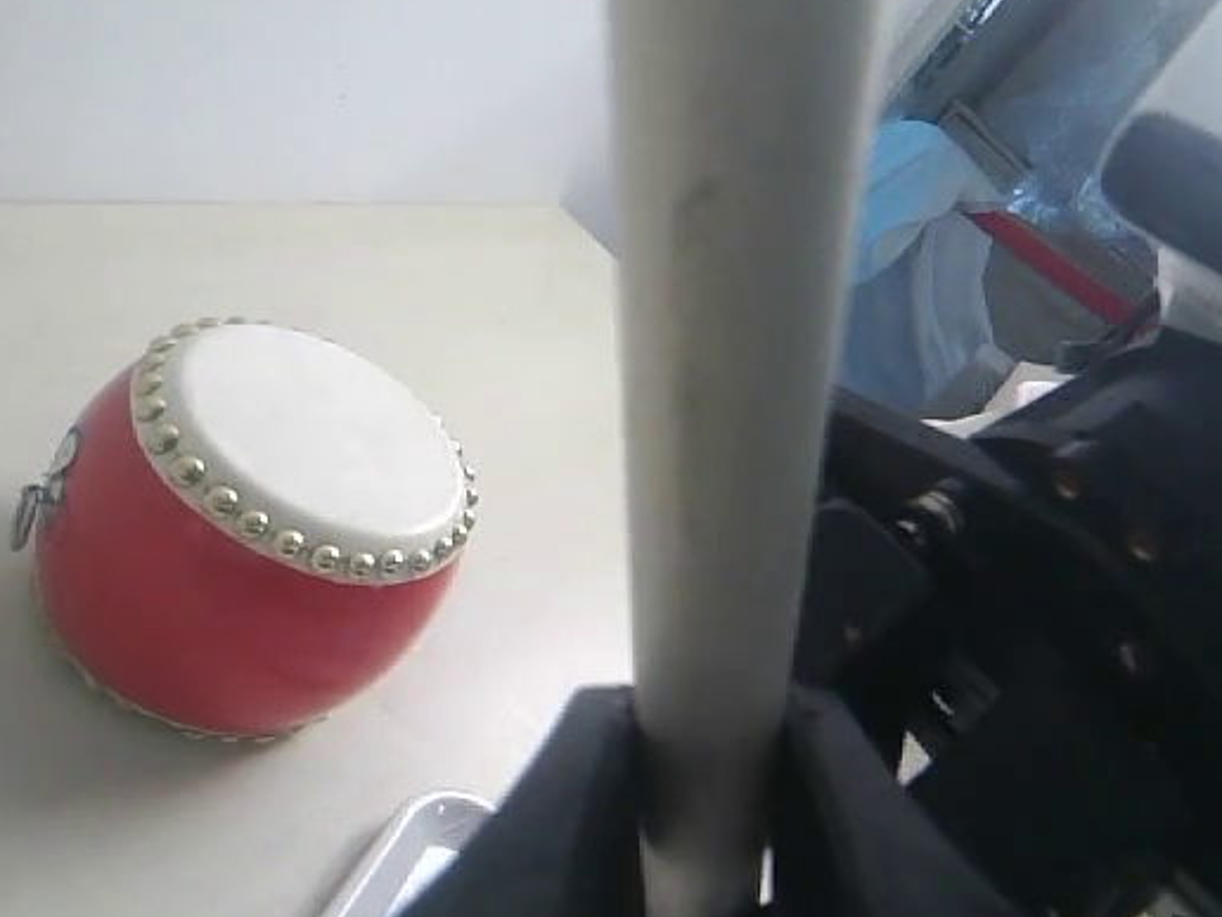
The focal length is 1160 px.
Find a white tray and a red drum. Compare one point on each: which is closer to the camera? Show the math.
White tray: at (382, 882), depth ~ 41.2 cm
Red drum: at (240, 588), depth ~ 36.2 cm
Depths: 36.2 < 41.2
Closer: red drum
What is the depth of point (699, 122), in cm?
6.3
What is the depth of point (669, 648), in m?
0.093
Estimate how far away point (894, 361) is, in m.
2.205
